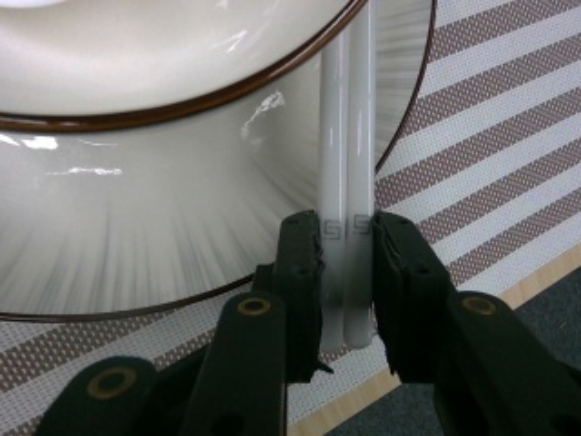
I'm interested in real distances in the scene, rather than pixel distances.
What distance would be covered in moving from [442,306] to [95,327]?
0.105 m

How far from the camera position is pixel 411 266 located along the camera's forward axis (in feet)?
0.245

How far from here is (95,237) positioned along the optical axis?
11.0cm

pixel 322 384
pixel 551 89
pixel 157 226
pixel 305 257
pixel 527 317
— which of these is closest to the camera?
pixel 305 257

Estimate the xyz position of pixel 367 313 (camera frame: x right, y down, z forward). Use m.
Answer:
(0.019, 0.023, 0.094)

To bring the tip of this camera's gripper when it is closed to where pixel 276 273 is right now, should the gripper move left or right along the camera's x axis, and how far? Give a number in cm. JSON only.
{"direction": "left", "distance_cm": 1.7}

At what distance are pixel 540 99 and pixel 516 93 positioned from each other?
14 mm

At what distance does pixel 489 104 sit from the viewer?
0.529 ft

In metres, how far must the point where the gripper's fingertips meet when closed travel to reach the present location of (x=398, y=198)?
0.051

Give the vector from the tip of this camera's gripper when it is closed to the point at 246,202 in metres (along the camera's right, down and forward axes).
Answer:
(-0.028, -0.011, 0.008)

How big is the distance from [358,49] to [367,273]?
2.02 inches

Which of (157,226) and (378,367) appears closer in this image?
(157,226)

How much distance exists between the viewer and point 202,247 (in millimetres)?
112

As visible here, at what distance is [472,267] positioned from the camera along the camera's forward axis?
0.166m

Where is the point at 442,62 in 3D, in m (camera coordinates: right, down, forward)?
(0.060, -0.062, 0.153)

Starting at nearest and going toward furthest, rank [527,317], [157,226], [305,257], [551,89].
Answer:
[305,257] < [157,226] < [551,89] < [527,317]

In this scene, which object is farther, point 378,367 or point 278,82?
point 378,367

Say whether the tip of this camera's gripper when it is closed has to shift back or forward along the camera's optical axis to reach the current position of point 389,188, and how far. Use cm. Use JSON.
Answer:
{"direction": "forward", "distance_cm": 3.9}

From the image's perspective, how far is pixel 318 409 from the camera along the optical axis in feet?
0.492

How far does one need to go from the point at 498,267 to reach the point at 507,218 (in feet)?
0.072

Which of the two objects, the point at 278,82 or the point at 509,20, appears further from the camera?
the point at 509,20

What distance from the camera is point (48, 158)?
110mm

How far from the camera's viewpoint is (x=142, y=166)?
0.117 m

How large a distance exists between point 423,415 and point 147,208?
1011 millimetres

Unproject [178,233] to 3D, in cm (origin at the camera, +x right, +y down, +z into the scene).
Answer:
(-3.2, 0.4, 11.5)

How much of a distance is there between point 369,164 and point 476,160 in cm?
9.3

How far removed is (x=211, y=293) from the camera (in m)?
0.102
